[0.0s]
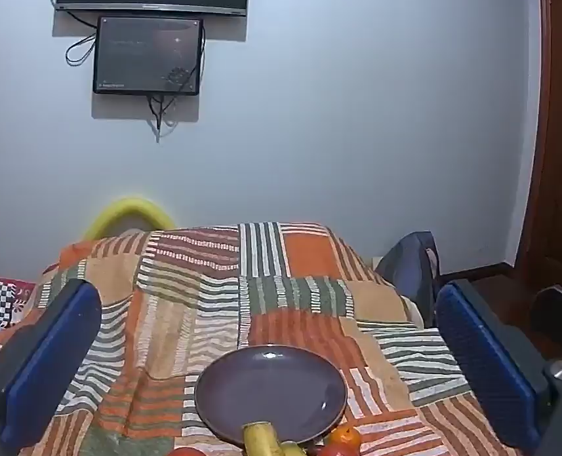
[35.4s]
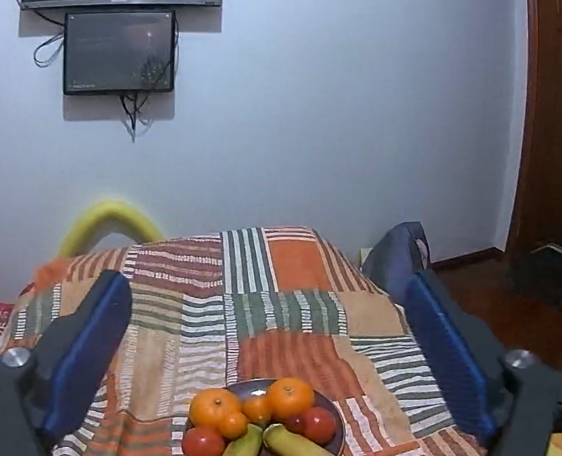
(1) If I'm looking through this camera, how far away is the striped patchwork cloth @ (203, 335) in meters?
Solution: 0.66 meters.
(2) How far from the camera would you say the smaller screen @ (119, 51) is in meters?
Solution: 1.17 meters.
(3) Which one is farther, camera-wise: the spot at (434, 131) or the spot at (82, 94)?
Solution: The spot at (434, 131).
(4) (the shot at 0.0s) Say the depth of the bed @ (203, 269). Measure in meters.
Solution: 0.80 meters.
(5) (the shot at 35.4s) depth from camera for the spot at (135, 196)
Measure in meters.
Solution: 1.44 meters.
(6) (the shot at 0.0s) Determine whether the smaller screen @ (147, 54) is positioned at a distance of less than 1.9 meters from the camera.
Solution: Yes.
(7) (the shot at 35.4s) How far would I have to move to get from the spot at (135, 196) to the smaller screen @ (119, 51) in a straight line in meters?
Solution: 0.54 meters.
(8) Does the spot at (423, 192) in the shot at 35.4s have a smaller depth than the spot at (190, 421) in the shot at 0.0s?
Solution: No.
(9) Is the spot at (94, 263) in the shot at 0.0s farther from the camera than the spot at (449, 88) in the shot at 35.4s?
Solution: No.
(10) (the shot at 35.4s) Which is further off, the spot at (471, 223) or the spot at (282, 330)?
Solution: The spot at (471, 223).
